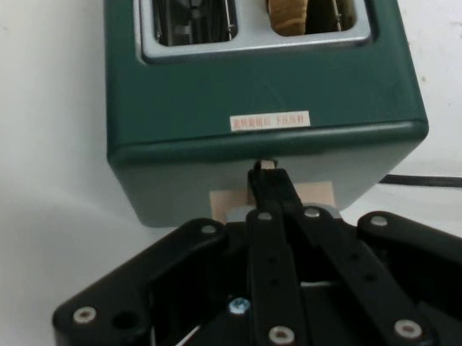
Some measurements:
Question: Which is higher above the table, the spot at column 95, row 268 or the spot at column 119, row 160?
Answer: the spot at column 119, row 160

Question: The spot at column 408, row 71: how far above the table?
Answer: 0.157 metres

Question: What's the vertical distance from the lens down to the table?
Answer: 0.344 metres

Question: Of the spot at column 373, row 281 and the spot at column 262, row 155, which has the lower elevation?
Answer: the spot at column 262, row 155

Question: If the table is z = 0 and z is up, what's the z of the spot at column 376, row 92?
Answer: 0.158 metres

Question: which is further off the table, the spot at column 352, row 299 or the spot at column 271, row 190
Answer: the spot at column 352, row 299

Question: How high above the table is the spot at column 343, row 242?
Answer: 0.215 metres

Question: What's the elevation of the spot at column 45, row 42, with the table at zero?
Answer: 0.000 metres

